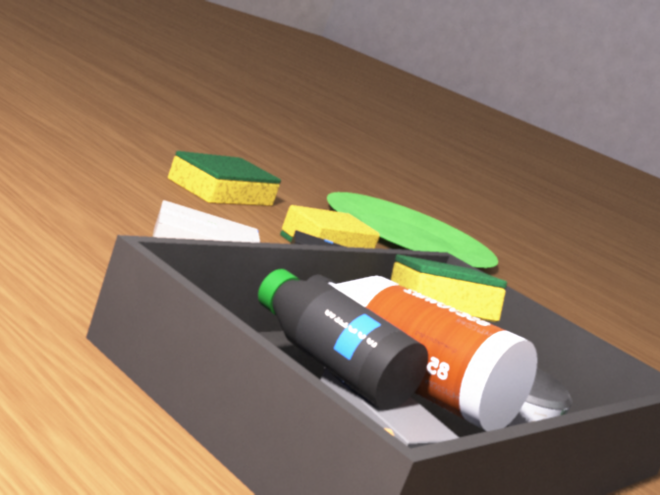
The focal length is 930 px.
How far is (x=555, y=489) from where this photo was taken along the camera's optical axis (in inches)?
23.38

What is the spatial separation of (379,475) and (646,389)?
0.371m

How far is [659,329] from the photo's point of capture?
4.077 feet

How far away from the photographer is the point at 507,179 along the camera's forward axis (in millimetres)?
2170

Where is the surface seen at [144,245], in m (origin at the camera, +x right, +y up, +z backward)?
(-0.120, 0.002, -0.604)

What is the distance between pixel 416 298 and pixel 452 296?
0.055 meters

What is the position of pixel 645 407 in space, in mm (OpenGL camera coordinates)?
(220, -111, -650)

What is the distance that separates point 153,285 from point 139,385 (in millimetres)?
63

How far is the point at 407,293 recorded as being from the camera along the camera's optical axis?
0.650 m

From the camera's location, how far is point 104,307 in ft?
1.978

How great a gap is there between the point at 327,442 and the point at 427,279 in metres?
0.236

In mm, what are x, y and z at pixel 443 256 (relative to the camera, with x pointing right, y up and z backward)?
(105, -9, -864)

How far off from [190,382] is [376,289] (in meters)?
0.167

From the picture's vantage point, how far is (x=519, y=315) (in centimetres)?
82.1

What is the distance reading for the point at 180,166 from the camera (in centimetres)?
106.5

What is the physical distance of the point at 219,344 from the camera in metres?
0.530

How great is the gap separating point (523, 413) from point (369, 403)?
0.555 feet

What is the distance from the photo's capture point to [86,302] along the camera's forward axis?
0.669 meters

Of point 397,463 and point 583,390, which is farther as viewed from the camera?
point 583,390
